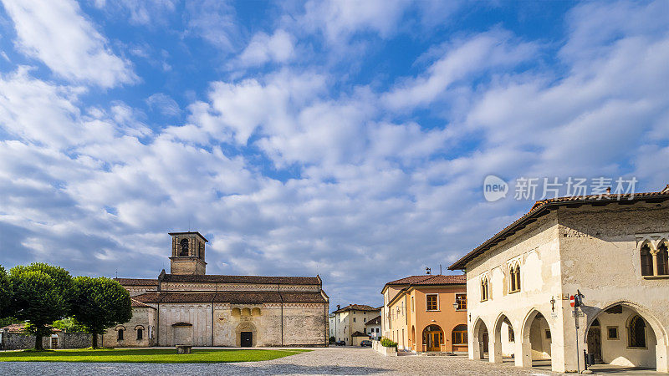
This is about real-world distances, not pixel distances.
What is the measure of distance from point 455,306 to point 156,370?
21525 mm

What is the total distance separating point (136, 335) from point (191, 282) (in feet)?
39.9

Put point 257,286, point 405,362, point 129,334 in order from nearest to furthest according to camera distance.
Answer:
point 405,362 → point 129,334 → point 257,286

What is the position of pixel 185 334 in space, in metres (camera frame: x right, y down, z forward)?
(-18.51, 18.20, 61.06)

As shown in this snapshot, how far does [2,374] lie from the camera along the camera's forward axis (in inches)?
777

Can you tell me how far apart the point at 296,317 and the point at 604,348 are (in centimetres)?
4479

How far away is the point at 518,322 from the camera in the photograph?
73.2 ft

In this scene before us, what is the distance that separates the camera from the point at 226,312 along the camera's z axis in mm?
61969

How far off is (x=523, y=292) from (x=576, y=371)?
450cm

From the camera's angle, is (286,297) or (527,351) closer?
(527,351)

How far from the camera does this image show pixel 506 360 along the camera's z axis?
2797cm

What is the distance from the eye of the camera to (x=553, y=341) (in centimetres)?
1877

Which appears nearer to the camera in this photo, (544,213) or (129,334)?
(544,213)

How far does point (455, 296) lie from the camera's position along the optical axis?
4028 centimetres

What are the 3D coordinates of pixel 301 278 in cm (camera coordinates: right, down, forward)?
(-499, 1370, 7438)

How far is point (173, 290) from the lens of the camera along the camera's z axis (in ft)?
223

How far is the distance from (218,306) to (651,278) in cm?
5261

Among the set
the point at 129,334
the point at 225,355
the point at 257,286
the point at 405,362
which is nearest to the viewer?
the point at 405,362

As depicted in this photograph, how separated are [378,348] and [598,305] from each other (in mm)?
29086

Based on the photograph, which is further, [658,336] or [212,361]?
[212,361]

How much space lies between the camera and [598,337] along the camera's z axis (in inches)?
910

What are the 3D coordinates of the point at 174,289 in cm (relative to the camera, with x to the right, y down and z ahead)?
(-2211, 1403, 6800)

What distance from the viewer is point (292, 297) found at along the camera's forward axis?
65.4 metres
